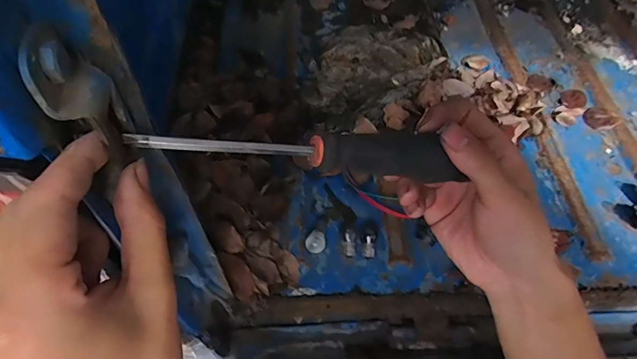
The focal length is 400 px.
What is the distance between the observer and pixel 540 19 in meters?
0.79

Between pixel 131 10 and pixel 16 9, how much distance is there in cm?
36.6

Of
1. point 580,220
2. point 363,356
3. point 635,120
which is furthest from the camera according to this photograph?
point 635,120

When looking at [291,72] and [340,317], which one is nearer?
[340,317]

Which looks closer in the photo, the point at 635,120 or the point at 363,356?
the point at 363,356

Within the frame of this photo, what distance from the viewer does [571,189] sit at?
55.4 cm

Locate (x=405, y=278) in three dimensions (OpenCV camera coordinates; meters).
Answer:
(0.106, 0.121, 0.488)

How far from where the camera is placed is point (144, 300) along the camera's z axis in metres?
0.15

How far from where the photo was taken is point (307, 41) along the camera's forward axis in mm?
714

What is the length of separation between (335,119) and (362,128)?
0.175ft

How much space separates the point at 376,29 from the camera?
0.75 m

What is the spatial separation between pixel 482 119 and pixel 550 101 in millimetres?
486

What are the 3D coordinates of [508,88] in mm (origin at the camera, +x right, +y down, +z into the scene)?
(313, -150, 653)

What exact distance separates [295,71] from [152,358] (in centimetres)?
57.4

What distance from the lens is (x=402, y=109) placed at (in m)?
0.61

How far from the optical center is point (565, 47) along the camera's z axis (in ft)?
2.39

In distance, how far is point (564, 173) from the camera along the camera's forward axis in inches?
22.31

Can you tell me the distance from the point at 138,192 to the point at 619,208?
61.7cm

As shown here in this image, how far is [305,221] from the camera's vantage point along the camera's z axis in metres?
0.52

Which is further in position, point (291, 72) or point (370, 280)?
point (291, 72)

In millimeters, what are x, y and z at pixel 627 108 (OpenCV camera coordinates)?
(495, -113, 638)

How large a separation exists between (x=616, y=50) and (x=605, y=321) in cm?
51.2

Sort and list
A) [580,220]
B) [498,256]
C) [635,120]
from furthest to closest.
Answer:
1. [635,120]
2. [580,220]
3. [498,256]
